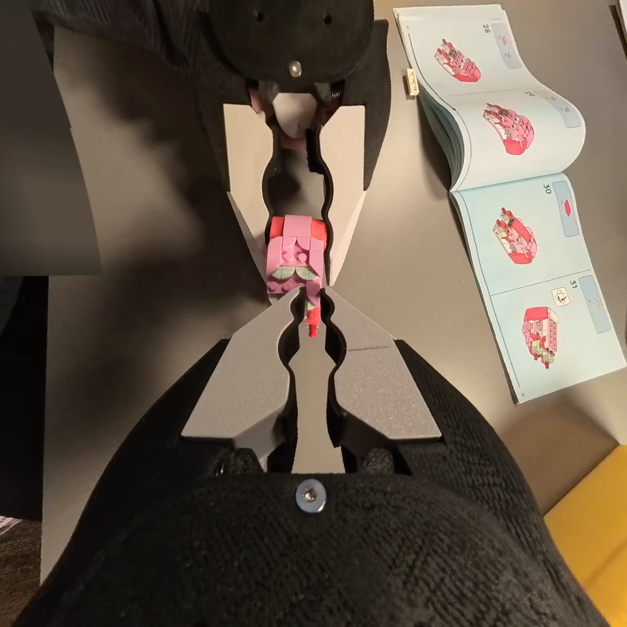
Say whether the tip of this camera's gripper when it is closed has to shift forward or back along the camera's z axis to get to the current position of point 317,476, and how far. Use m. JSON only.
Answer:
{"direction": "back", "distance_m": 0.100}

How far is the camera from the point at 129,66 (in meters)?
0.212

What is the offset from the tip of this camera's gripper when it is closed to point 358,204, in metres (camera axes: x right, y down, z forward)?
(0.027, -0.052, 0.004)

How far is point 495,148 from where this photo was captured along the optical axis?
0.728 ft

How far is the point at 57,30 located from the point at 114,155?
0.363ft

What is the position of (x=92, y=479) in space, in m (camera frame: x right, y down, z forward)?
(-0.147, 0.111, 0.175)

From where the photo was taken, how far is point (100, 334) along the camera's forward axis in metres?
0.186

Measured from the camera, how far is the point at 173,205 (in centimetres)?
20.4

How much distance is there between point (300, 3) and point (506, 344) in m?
0.266

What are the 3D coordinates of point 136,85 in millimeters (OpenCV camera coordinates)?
(-142, -183, 211)

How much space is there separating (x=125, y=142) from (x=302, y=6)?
0.167 meters

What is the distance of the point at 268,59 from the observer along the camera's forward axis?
12.3cm

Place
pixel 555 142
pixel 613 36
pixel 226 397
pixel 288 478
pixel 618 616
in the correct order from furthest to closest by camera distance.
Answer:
pixel 613 36 → pixel 555 142 → pixel 618 616 → pixel 226 397 → pixel 288 478

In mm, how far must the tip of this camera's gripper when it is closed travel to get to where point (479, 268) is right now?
173

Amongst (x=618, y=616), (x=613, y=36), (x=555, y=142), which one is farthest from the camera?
(x=613, y=36)

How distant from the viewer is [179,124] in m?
0.212

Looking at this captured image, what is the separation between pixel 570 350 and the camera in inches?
9.46

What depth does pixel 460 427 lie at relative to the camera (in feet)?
0.218

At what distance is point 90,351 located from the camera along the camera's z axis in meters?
0.184

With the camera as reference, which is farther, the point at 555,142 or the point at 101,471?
the point at 555,142

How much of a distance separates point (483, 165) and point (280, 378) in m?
0.260

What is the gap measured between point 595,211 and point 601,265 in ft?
0.184

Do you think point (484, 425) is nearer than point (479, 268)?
Yes

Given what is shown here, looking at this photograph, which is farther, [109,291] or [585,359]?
[585,359]

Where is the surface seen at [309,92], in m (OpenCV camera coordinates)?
(-0.002, -0.118, 0.141)

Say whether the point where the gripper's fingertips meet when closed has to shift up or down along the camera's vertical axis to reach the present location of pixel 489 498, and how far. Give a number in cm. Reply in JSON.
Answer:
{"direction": "down", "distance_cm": 5.1}

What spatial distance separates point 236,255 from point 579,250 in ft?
1.059
